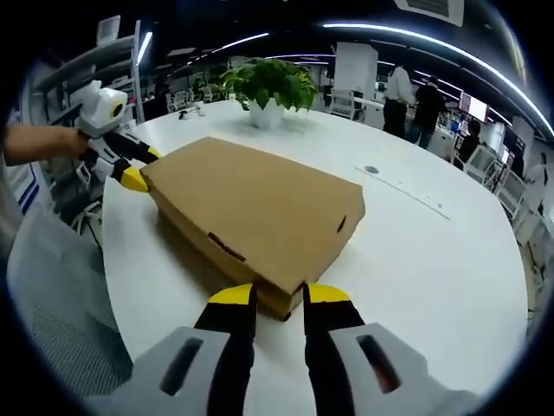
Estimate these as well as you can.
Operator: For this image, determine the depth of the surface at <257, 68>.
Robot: 487 millimeters
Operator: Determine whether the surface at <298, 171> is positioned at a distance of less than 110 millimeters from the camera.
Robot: No
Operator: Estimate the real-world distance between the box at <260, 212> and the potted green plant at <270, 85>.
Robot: 567 millimeters
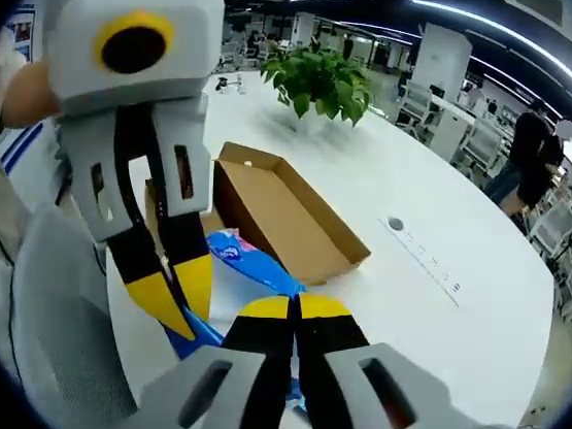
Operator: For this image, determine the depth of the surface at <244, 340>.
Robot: 68 millimeters
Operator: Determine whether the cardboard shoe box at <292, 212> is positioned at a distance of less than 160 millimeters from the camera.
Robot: No
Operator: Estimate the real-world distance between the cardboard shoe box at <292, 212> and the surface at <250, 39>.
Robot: 6626 millimeters
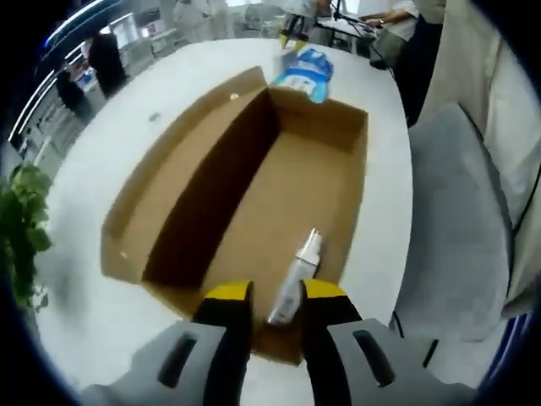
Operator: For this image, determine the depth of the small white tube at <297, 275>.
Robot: 176 millimeters
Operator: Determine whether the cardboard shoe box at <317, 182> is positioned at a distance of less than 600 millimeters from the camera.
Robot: Yes
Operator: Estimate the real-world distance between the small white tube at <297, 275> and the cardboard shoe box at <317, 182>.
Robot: 136 millimeters
